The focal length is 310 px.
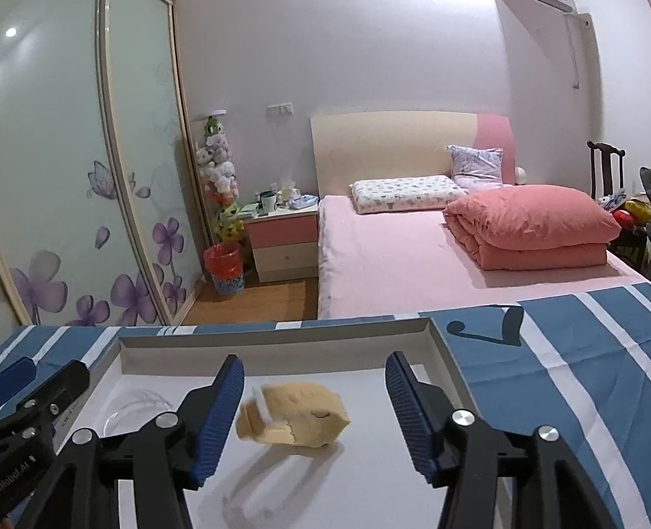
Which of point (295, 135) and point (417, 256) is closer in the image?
point (417, 256)

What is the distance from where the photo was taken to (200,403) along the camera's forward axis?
80 mm

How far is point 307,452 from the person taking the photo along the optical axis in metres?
0.18

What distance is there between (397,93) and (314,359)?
2.07 m

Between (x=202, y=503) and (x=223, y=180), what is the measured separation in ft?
6.40

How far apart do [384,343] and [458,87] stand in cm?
221.9

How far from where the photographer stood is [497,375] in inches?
8.88

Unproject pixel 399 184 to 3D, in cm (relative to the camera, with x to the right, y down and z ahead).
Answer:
(45.6, -49.7, 181.1)

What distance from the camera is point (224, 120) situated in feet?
6.23

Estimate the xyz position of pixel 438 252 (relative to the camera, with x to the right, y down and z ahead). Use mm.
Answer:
(452, -51, 1170)

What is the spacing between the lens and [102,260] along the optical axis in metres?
1.08

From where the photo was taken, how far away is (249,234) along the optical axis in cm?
189.0

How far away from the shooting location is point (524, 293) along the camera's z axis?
33.75 inches

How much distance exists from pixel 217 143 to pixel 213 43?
81.5 cm

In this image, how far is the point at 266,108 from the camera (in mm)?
1876

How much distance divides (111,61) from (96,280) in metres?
1.11

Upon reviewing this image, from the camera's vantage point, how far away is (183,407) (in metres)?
0.08

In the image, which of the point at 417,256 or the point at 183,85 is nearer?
the point at 417,256

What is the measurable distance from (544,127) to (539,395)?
260.3cm

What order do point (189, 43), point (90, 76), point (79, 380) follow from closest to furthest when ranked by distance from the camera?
point (79, 380) → point (90, 76) → point (189, 43)

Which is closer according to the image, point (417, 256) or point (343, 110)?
point (417, 256)

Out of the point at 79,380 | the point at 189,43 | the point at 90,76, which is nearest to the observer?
the point at 79,380

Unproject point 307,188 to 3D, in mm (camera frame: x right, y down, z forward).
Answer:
(-126, -536, 2104)
